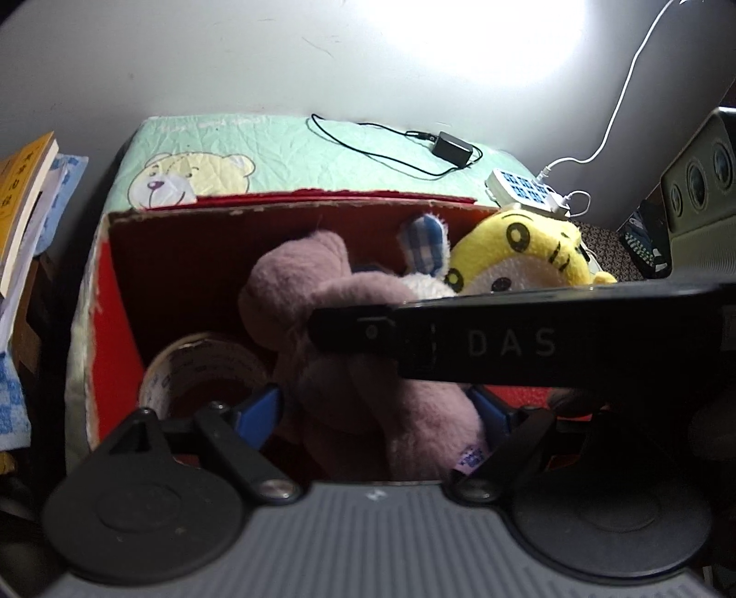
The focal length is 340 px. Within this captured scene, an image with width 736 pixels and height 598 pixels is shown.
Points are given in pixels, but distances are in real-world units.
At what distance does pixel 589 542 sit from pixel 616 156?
117.1cm

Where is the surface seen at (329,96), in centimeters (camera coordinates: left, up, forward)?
(8.4, 34.5, 48.3)

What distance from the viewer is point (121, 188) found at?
288 mm

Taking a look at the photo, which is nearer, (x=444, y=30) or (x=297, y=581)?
(x=297, y=581)

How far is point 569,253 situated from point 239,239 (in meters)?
0.191

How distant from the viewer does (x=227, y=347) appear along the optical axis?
0.631ft

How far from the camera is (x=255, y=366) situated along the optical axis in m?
0.204

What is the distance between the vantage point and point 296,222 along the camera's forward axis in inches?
7.01

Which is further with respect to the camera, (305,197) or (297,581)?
(305,197)

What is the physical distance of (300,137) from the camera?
45.2 centimetres

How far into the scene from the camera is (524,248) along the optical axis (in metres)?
0.196

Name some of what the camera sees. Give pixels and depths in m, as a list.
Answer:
- tape roll [198, 368]: 0.198 m
- open red cardboard box [120, 322]: 0.135 m
- white power strip [525, 189]: 0.538 m
- blue checked ear [426, 249]: 0.207 m
- yellow tiger plush [520, 258]: 0.196 m
- pink plush toy [368, 414]: 0.129 m

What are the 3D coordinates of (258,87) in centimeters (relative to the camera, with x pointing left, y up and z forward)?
(18.8, 33.6, 42.4)

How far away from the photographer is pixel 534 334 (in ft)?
0.208

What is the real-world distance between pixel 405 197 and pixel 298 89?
1.299ft

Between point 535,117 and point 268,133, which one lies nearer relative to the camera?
point 268,133

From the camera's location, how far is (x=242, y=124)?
0.430m

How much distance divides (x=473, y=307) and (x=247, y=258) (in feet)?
0.479
